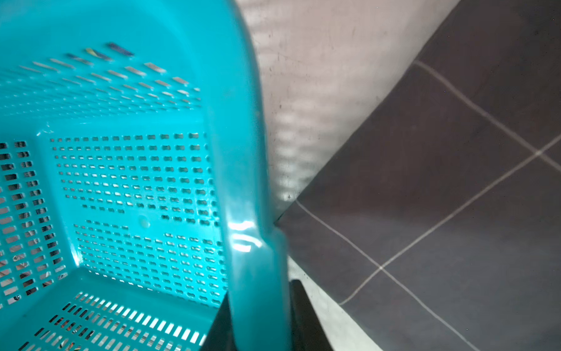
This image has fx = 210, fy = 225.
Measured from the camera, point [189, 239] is 19.2 cm away.
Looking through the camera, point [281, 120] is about 14.8 cm away.
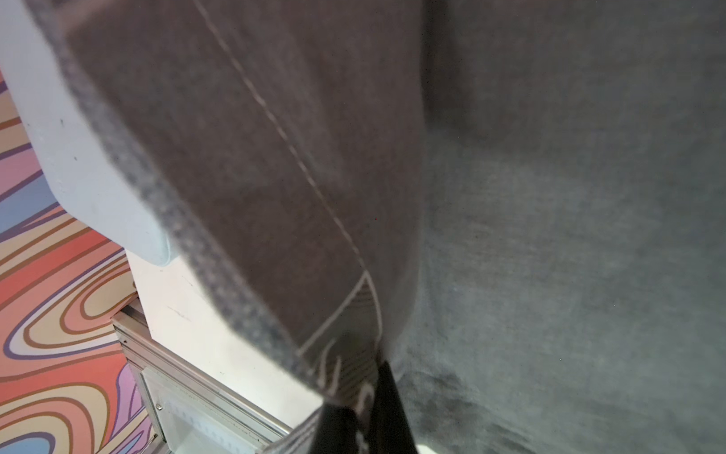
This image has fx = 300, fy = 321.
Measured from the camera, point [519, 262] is 9.8 cm away.
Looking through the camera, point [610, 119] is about 7.1 cm away.
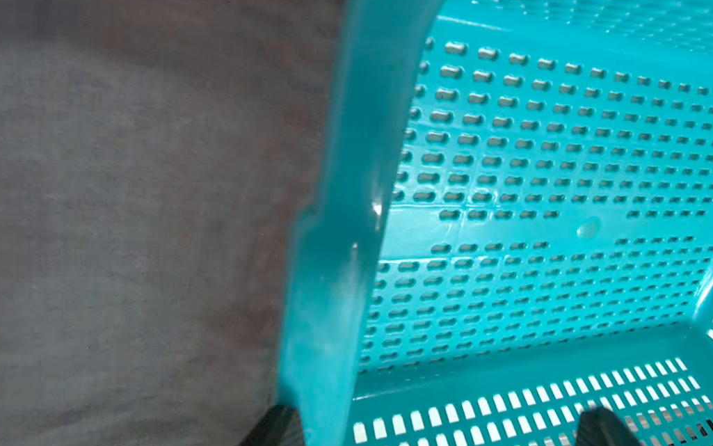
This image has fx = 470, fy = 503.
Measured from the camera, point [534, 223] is 23.0 cm away.
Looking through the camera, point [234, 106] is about 14.5 cm away.
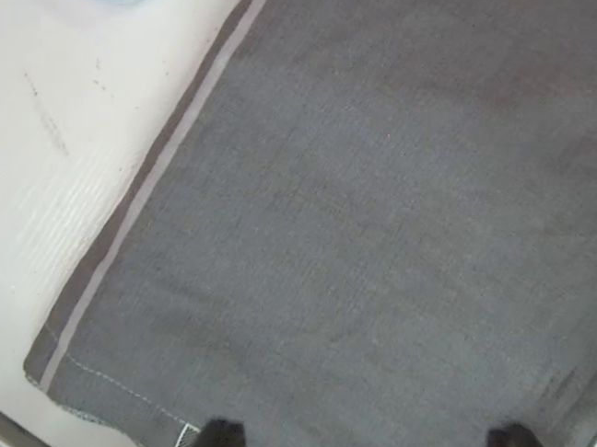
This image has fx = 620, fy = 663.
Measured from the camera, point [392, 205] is 25.0 cm away.
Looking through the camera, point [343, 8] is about 23.2 cm away.
